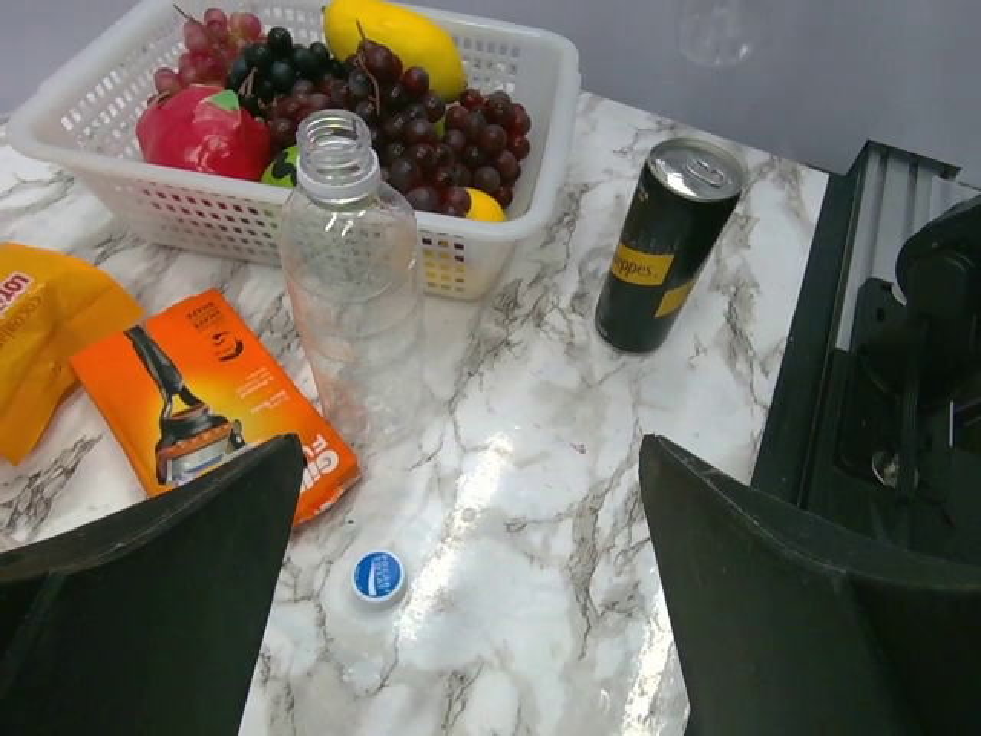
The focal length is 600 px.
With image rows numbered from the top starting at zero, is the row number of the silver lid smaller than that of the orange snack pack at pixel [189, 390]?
yes
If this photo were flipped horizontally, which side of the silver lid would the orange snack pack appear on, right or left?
right
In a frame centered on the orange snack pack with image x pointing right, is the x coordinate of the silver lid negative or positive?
positive
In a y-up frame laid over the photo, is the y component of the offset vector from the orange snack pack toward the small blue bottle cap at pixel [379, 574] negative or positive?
negative
